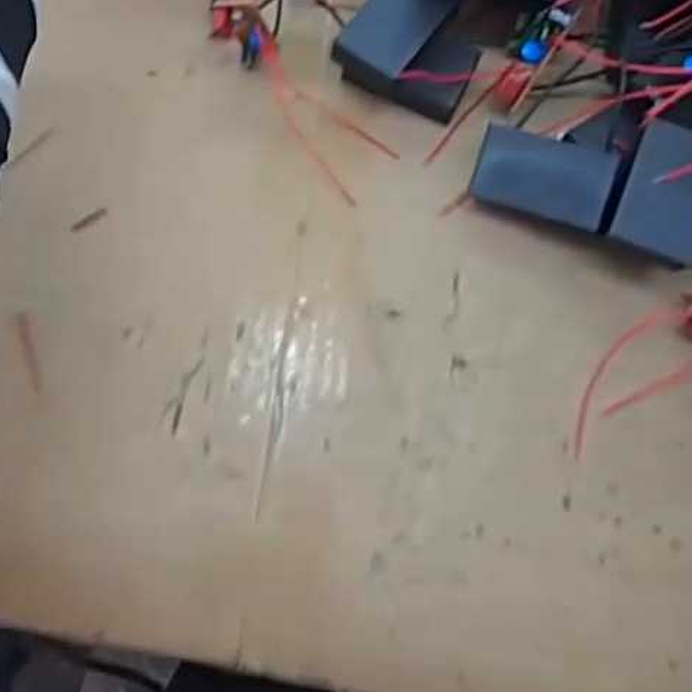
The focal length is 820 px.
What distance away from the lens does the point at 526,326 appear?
0.326m

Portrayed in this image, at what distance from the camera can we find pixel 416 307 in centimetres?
32.2

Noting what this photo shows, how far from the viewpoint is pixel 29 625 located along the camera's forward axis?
0.298 m

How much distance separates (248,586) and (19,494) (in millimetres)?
87

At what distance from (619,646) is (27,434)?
21.4 centimetres

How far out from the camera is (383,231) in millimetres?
326

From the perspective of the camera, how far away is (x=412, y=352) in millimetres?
321

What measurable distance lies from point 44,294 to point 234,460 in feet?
0.312

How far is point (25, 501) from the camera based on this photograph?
303 mm

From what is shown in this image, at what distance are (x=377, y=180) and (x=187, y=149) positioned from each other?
3.09 inches

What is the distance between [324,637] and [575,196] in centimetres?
17.5

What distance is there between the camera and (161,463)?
1.013ft

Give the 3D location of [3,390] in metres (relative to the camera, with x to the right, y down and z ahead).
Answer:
(-0.127, 0.016, 0.305)

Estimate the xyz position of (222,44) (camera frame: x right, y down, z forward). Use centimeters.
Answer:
(-5.2, -12.7, 32.8)

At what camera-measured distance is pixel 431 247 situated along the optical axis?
12.82 inches

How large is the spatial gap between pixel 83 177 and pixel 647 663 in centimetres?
26.1

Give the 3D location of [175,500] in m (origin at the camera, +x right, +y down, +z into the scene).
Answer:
(-0.062, 0.052, 0.308)

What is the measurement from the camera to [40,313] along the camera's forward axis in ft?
1.016
